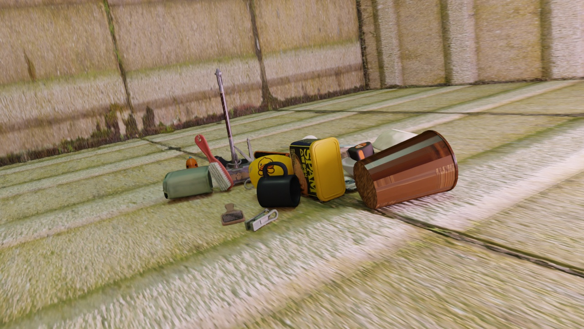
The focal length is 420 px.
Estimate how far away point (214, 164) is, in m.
1.11
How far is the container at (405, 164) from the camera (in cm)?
84.7
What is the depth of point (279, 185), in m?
0.89
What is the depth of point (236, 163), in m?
1.13
